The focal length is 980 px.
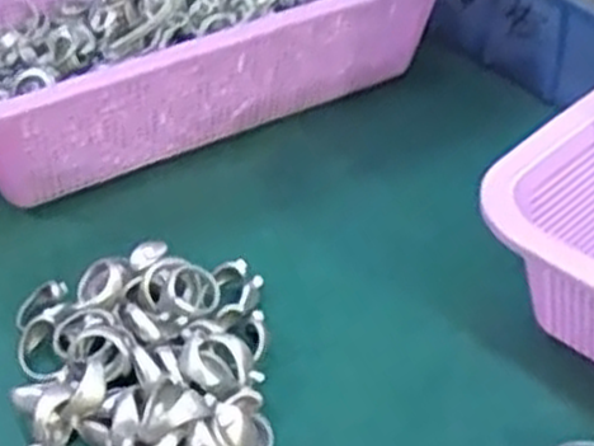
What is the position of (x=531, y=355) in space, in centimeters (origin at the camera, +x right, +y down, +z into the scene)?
(9.6, 5.4, 41.5)

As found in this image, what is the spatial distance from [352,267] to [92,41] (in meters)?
0.212

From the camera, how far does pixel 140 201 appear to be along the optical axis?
1.626ft

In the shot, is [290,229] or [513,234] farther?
[290,229]

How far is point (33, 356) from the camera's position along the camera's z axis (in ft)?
1.339

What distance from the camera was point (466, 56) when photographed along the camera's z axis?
58.6cm

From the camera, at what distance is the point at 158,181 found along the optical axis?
0.512 metres

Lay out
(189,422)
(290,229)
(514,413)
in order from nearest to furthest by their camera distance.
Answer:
(189,422), (514,413), (290,229)

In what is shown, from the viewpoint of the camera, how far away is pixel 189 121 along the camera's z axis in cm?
50.0

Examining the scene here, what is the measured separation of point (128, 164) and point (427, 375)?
19.4 centimetres

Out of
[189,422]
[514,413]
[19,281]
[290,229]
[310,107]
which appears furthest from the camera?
[310,107]

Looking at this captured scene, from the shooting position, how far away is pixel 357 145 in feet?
1.760

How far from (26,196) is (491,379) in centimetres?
23.5

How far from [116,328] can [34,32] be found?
25.7cm

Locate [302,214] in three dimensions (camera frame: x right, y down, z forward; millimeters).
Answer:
(3, -5, 491)

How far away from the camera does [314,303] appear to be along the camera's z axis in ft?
1.456

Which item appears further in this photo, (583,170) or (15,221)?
(15,221)

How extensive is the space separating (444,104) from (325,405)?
229 mm

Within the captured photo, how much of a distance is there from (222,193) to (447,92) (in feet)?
0.507

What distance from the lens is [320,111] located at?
55.3 cm

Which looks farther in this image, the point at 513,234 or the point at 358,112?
the point at 358,112

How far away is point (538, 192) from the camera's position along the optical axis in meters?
0.398

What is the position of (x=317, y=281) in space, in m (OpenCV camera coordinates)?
(0.009, 0.027, 0.455)
